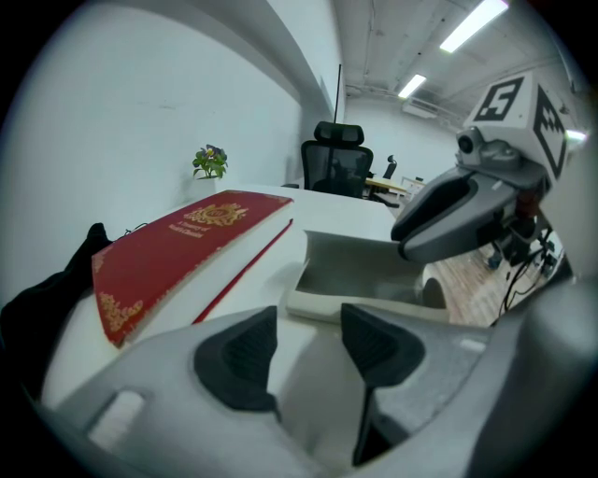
So how far away from us is the point at (338,316) in this picture? In mm, please. roughly 105 millimetres
Camera distance of the point at (269,331)? In mm, please. roughly 81 millimetres
what depth is the point at (357,316) at
In mm, please. roughly 73 millimetres
Please determine how far apart the point at (327,287) and the point at (269,331) are. In mm, please. roughly 77 millimetres
How far would I have to move to get from the point at (338,316) to the point at (239,302) in a straight line? In mm, please. roughly 92 millimetres
How far apart are the point at (357,316) and the point at (227,254) in real space, point to point? In mm, please. roughly 120 millimetres
In this picture, how far from the camera is the point at (239,302)? In mm, please. roughly 123 millimetres
camera to the point at (254,292) distance pls
In mm, please. roughly 134 millimetres
